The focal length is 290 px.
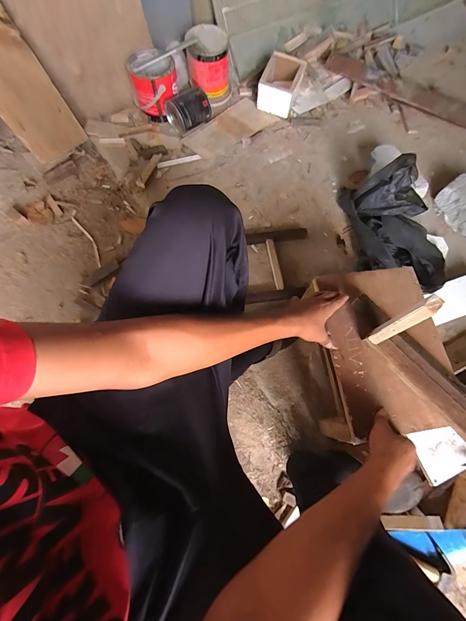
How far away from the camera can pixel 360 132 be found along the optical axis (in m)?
1.010

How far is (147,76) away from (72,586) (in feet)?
4.002

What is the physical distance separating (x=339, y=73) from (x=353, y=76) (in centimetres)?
5.6

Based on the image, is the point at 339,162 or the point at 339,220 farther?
the point at 339,162

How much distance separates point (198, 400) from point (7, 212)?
947 millimetres

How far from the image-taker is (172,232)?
0.360 m

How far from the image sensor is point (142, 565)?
0.352 metres

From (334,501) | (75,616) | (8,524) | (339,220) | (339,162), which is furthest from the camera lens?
(339,162)

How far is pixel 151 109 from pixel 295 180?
0.557m

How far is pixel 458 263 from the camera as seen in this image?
838mm

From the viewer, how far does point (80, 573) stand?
29.1 centimetres

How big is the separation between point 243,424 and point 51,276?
0.716 metres

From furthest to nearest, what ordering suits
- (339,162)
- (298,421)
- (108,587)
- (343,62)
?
(343,62) → (339,162) → (298,421) → (108,587)

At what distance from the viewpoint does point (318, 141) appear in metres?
0.985

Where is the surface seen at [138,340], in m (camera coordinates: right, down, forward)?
(-0.099, 0.031, 0.315)

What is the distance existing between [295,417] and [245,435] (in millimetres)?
134

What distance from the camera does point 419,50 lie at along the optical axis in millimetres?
1111

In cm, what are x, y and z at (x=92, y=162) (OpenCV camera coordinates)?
(-48.5, -51.7, 99.8)

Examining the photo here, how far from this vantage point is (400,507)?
0.623 metres

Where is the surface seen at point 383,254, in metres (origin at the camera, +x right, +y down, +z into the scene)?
(0.421, -0.158, 0.781)

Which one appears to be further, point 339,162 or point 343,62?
point 343,62

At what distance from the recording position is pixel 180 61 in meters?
1.000

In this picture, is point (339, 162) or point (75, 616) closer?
point (75, 616)
